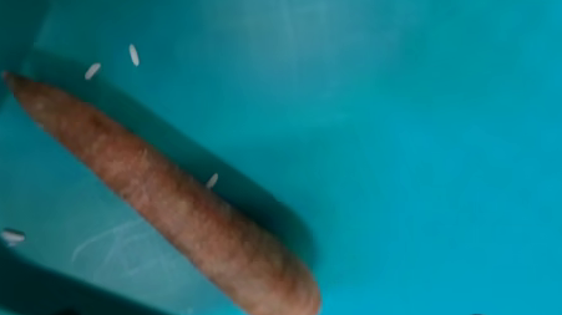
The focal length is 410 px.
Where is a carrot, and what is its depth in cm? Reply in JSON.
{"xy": [232, 249], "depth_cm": 13.3}
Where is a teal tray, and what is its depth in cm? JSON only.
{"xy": [418, 105], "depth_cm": 15.3}
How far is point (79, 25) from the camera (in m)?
0.12
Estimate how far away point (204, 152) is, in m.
0.14
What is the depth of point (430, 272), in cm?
18.4
